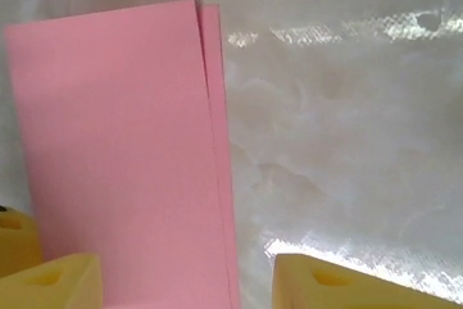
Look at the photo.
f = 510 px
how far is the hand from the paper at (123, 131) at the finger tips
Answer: 89 mm
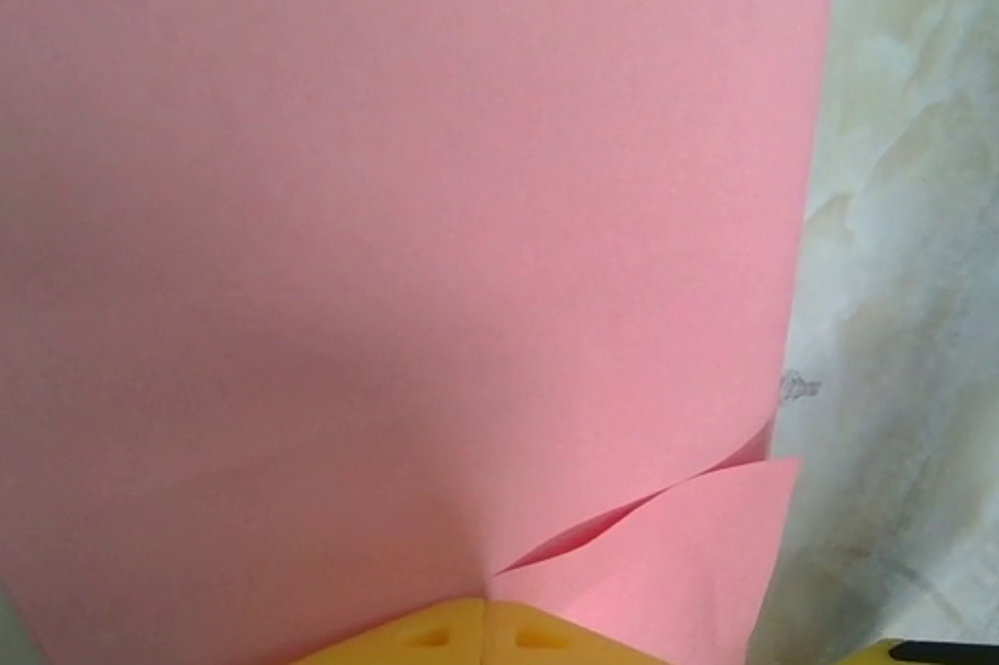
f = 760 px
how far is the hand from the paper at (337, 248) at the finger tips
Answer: 55 mm
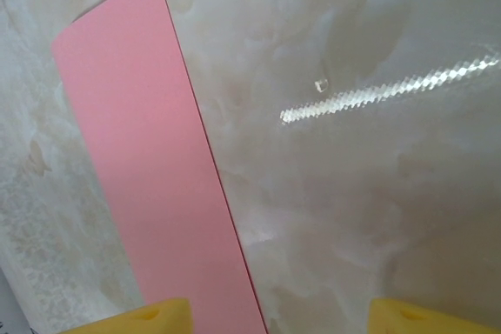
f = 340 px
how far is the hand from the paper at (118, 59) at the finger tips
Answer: 124 mm
